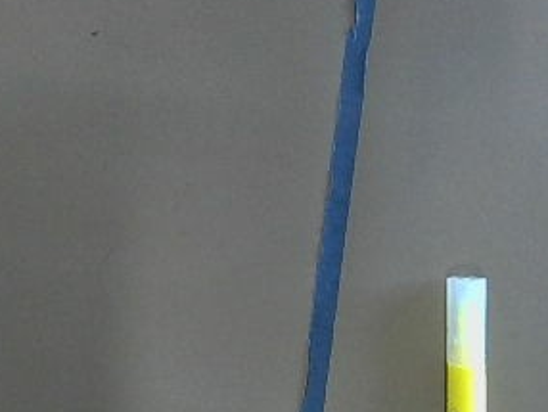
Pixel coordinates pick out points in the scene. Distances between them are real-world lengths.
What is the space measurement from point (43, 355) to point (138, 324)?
0.042 metres

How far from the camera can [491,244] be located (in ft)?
1.233

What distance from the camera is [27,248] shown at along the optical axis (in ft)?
1.207

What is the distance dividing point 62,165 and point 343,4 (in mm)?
136

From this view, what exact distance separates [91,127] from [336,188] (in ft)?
0.347

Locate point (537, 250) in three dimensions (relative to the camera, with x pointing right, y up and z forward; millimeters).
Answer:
(110, -18, 377)

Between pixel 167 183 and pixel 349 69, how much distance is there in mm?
90

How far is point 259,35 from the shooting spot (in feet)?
1.212

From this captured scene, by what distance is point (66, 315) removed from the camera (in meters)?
0.370

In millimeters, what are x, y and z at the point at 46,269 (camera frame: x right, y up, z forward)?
(-95, -27, 369)

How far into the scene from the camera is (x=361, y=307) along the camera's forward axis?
374mm

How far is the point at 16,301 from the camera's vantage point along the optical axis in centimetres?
36.8

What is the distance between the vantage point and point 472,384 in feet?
1.215

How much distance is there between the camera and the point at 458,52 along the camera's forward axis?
37.3 cm

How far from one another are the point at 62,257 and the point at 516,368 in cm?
19.6

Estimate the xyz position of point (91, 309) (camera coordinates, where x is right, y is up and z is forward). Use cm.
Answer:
(-7.7, -4.4, 37.0)

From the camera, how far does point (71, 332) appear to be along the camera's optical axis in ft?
1.213

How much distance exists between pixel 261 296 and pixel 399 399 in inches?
2.86
